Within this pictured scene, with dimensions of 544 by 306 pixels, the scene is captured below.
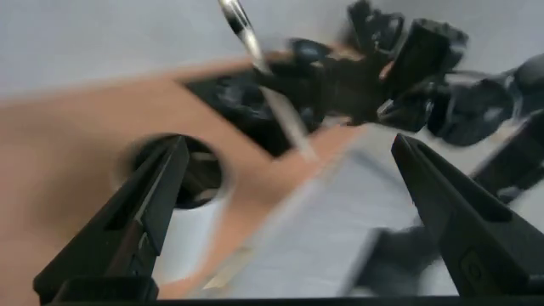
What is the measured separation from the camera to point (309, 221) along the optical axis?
166.7 cm

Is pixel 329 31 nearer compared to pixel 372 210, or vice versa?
pixel 329 31

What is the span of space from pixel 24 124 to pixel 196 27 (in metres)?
0.578

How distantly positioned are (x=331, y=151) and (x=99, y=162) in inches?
26.19

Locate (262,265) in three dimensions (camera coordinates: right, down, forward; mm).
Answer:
(-43, 541, 1366)

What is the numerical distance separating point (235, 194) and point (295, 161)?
9.88 inches

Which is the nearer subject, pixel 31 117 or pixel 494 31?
pixel 31 117

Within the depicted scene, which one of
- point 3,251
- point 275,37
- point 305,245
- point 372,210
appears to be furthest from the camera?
point 372,210

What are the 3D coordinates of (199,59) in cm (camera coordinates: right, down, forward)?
(-26.5, -36.2, 102.0)

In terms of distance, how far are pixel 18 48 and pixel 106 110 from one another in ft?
0.643

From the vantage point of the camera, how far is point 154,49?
84.0cm

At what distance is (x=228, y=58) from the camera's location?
45.29 inches

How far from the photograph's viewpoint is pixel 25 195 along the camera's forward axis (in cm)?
45.0

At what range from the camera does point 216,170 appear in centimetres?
39.4

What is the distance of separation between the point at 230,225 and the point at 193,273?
12.4 cm

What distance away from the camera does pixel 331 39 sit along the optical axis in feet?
5.626

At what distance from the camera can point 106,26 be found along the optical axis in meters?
0.679

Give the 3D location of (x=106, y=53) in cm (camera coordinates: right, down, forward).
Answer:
(-43.7, -27.3, 72.7)

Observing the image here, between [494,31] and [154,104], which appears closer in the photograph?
[154,104]

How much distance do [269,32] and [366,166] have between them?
1.425 m

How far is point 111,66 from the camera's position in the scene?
2.495 ft

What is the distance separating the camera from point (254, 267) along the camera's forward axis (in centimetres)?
132.8

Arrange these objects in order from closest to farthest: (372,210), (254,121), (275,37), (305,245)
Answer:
(254,121)
(275,37)
(305,245)
(372,210)
